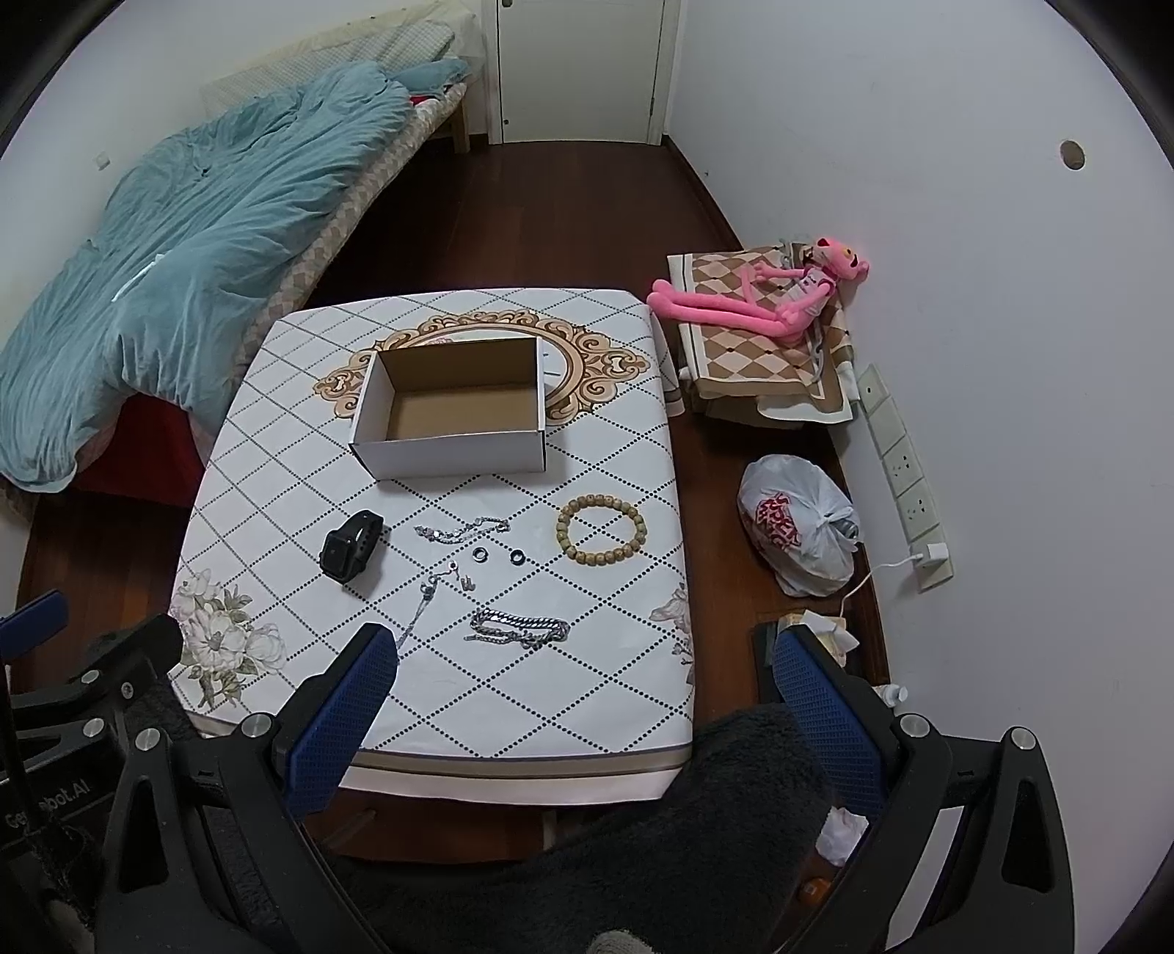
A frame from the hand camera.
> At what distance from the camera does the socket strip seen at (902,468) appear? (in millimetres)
about 691 mm
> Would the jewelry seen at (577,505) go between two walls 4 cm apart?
nope
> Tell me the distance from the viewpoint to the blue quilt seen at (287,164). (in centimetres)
about 62.7 cm
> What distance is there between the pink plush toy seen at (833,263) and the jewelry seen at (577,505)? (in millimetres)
about 764 mm
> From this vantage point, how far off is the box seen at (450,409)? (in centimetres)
about 48.1 cm
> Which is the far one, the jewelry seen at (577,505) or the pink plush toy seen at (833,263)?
the pink plush toy
